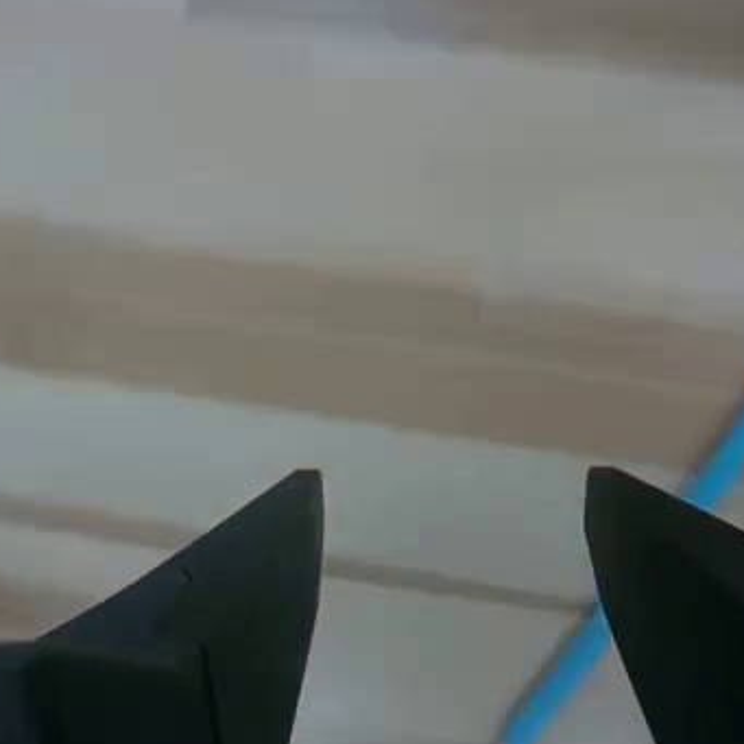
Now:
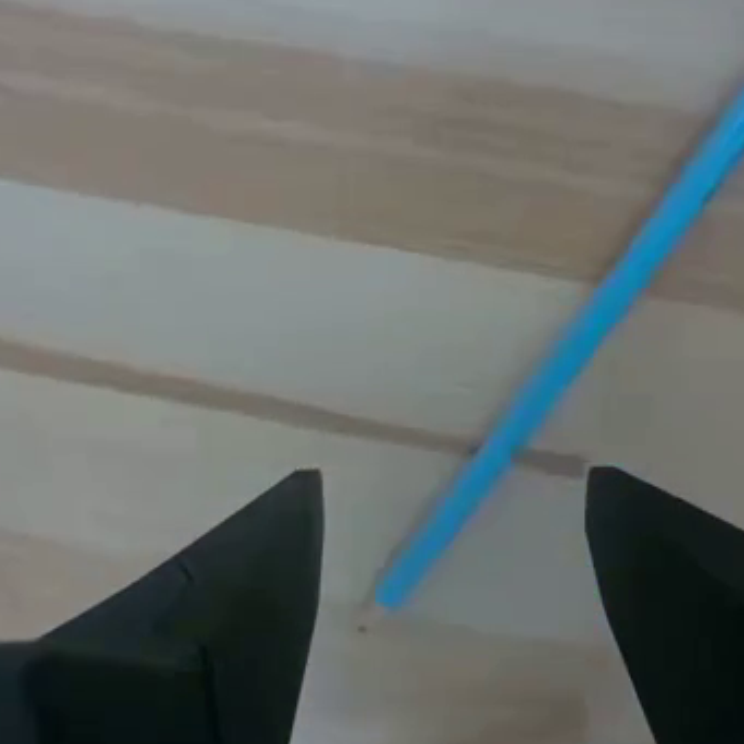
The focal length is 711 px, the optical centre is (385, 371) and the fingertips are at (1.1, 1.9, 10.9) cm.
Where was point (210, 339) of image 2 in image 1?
[358, 523]
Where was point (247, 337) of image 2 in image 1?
[390, 520]
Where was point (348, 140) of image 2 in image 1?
[481, 361]
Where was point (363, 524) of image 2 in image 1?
[489, 678]
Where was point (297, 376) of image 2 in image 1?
[432, 552]
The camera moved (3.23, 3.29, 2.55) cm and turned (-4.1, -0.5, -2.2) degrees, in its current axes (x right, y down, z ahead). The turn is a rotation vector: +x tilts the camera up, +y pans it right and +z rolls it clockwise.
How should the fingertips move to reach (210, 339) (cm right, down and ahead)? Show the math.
In image 1: (358, 523)
Lens distortion: small
With the camera's turn undone = (358, 523) rotated by (4.1, 0.5, 2.2) degrees = (360, 469)
Shift in x = 360 - 210 = 150 px
Pixels from centre = 360 - 385 = -25 px
Depth = (focal length * move right - pixels from centre * move ahead) / shift = (711 * 3.23 - (-25) * 2.55) / 150 = (2296.53 - (-63.75)) / 150 = 2360.28 / 150 = 15.7 cm
Right of the camera = (x - centre x) * depth / focal length = (210 - 385) * 15.7 / 711 = -3.9 cm
Down from the camera = (y - centre y) * depth / focal length = (339 - 371) * 15.7 / 711 = -0.7 cm
From the fingertips = (right, down, depth) - fingertips = (-3.9, -0.7, 15.7) - (1.1, 1.9, 10.9) = (-5.0, -2.6, 4.8) cm
Between the fingers? no
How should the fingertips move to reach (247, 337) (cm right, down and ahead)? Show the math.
In image 1: (390, 520)
Lens distortion: small
With the camera's turn undone = (390, 520) rotated by (4.1, 0.5, 2.2) degrees = (391, 468)
Shift in x = 391 - 247 = 144 px
Pixels from centre = 391 - 385 = 6 px
Depth = (focal length * move right - pixels from centre * move ahead) / shift = (711 * 3.23 - 6 * 2.55) / 144 = (2296.53 - 15.3) / 144 = 2281.23 / 144 = 15.8 cm
Right of the camera = (x - centre x) * depth / focal length = (247 - 385) * 15.8 / 711 = -3.1 cm
Down from the camera = (y - centre y) * depth / focal length = (337 - 371) * 15.8 / 711 = -0.8 cm
From the fingertips = (right, down, depth) - fingertips = (-3.1, -0.8, 15.8) - (1.1, 1.9, 10.9) = (-4.2, -2.7, 4.9) cm
Between the fingers? no
